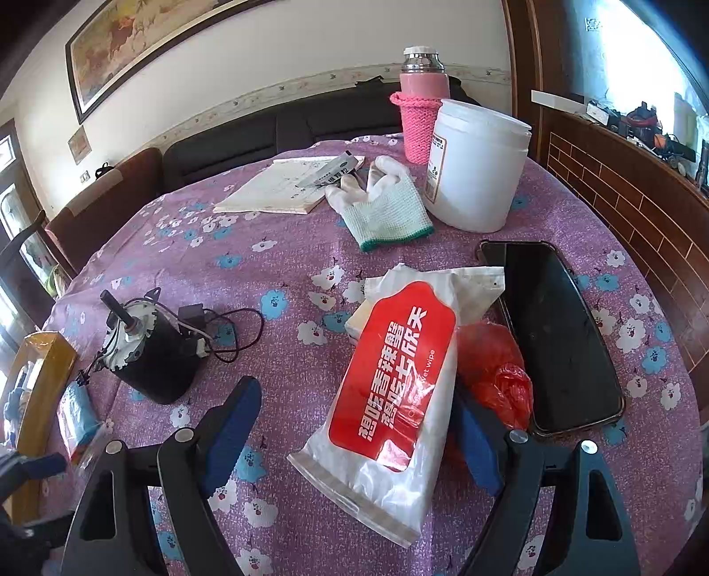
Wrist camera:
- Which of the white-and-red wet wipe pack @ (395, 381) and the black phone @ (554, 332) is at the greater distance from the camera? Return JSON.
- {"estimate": "black phone"}
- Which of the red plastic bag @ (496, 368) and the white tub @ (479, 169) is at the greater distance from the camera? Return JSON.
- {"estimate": "white tub"}
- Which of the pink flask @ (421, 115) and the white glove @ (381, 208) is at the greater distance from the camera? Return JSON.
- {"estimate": "pink flask"}
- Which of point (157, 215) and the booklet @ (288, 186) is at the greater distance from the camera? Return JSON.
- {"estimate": "point (157, 215)"}
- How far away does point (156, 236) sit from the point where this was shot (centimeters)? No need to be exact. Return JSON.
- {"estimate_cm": 38}
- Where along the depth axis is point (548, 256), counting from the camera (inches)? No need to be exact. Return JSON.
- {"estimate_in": 7}
